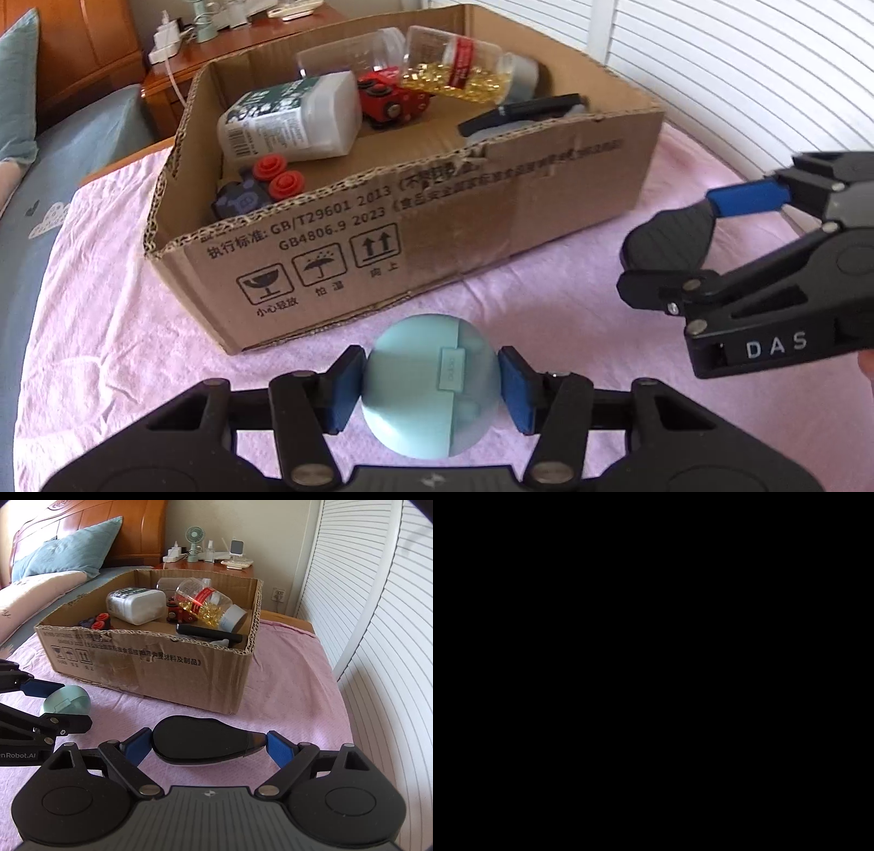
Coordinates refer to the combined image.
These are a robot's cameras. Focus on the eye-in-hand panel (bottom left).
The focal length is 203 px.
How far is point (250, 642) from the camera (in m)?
0.151
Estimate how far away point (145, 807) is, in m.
0.047
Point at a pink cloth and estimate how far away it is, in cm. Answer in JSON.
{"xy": [283, 688], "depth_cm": 22.9}
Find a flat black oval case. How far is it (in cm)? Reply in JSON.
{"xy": [203, 740], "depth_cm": 12.7}
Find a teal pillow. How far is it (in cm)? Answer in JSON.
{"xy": [67, 554], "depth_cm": 69.1}
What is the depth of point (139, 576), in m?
0.347
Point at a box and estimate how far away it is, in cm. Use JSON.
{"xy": [189, 673], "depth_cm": 16.2}
